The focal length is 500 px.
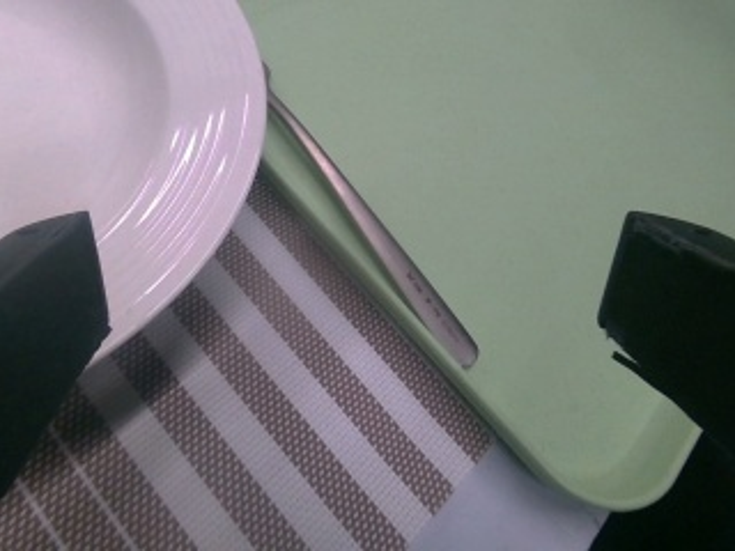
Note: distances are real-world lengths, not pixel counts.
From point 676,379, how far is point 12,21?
22.8 cm

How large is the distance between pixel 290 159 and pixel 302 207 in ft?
0.081

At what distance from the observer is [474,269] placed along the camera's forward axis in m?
0.200

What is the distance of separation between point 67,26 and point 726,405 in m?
0.220

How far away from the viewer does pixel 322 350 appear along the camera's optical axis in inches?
6.56

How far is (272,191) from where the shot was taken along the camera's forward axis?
0.186 meters

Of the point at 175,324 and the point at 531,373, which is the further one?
the point at 531,373

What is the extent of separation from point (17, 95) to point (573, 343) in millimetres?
223

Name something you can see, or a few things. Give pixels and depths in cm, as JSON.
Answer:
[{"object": "handle", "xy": [375, 246], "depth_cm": 18.6}]

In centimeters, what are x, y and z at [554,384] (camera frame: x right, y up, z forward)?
(6.8, -4.0, 19.1)

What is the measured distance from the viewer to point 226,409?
14.8 cm

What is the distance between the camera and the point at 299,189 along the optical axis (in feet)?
0.619

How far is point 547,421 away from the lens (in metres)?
0.183

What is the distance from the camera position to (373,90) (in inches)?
8.73

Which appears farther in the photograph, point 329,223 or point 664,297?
point 329,223

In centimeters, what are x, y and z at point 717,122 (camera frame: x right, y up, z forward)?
(19.6, 8.6, 29.8)

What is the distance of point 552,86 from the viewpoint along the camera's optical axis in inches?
10.36

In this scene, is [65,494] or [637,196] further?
[637,196]
